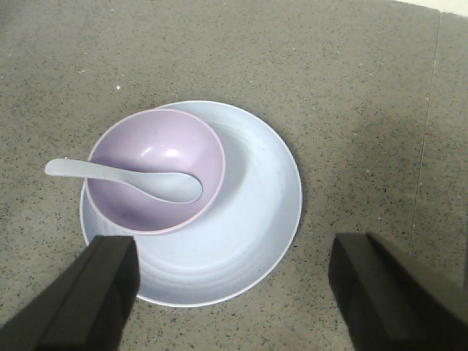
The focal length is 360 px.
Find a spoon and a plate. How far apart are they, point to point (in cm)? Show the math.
Spoon: pixel (176, 188), depth ≈ 38.9 cm
Plate: pixel (200, 265), depth ≈ 35.9 cm
Offset in the image plane ≈ 7.9 cm
Depth offset = 38.9 - 35.9 = 3.0 cm
Straight-line distance = √(offset in the image plane² + depth offset²) = √(7.9² + 3.0²) = 8.5 cm
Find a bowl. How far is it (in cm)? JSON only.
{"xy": [153, 140], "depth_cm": 39.7}
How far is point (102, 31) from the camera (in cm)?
52.3
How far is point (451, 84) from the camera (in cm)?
47.8
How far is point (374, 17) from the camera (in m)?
0.537
